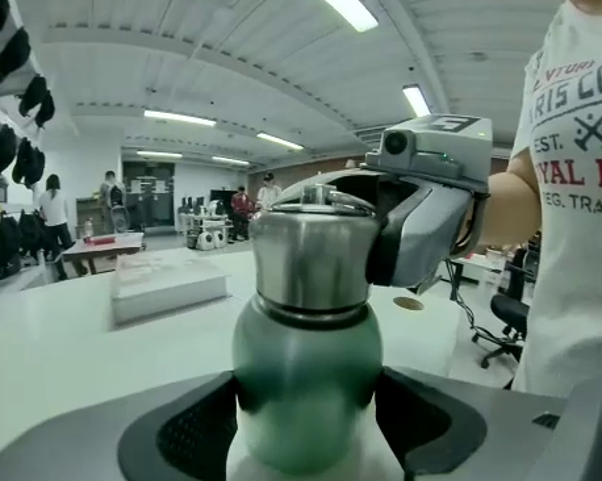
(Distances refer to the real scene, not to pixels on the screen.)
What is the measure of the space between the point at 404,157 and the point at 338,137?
5006 millimetres

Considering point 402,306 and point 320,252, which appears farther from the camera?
point 402,306

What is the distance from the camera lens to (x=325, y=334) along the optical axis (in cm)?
7.3

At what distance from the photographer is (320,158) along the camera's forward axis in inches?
201.77

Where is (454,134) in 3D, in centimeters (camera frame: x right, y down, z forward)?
(10.4, -7.8, 11.3)

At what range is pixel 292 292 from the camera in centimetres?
7.5

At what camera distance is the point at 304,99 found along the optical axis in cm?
291.4

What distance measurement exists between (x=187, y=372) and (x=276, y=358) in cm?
13.0

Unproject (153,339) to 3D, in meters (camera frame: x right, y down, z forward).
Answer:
(-0.166, 0.104, 0.173)

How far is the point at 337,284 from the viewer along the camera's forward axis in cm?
7.3

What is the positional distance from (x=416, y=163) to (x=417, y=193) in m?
0.05

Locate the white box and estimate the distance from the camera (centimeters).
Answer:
[164,288], 23.2 centimeters

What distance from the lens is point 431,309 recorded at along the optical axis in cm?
28.9

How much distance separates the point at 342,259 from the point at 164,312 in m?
0.27

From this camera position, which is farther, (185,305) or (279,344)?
(185,305)

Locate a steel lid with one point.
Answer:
(313, 258)

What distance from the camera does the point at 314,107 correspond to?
121.82 inches

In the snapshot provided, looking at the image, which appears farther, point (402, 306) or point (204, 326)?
point (402, 306)

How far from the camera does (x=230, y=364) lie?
15.5cm
